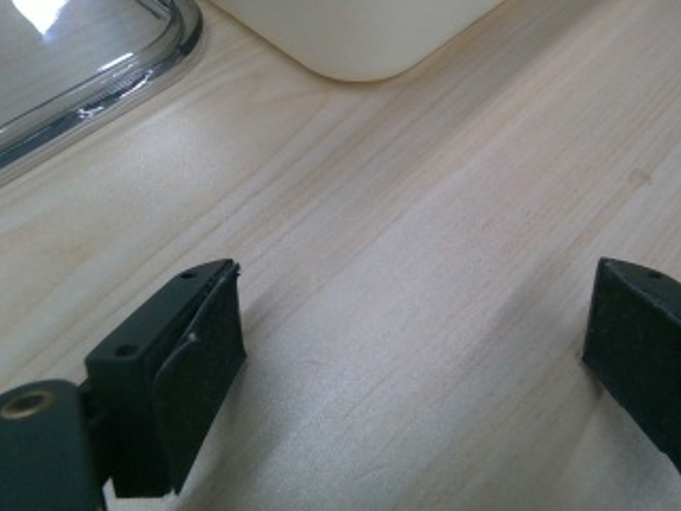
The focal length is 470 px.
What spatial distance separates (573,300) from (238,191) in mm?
90

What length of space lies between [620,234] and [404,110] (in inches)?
2.75

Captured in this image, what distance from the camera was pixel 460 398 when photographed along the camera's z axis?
0.099 m

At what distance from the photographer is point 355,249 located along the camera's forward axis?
118 millimetres

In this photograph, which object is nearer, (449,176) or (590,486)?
(590,486)

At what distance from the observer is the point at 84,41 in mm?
158

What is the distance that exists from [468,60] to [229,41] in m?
0.080

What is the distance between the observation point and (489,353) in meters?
0.103

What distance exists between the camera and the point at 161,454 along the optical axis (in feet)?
0.209

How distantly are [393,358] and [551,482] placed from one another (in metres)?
0.040

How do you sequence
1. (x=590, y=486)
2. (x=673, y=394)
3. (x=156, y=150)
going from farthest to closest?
1. (x=156, y=150)
2. (x=590, y=486)
3. (x=673, y=394)

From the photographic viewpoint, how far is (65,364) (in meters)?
0.107

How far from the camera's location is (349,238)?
0.391 feet

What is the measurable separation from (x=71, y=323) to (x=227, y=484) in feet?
0.174

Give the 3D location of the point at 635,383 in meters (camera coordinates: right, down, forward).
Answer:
(0.050, 0.022, 0.074)

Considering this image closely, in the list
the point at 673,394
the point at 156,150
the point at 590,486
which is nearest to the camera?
the point at 673,394

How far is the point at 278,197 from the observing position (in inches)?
4.97

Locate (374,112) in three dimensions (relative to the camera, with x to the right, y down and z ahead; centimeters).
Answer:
(1.1, -4.3, 14.0)

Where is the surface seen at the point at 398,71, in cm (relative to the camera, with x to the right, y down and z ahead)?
(1.8, -5.6, 14.1)

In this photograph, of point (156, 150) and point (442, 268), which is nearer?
point (442, 268)

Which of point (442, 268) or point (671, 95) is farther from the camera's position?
point (671, 95)

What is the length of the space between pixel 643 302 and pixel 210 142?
4.54 inches

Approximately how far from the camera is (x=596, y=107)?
0.450 ft
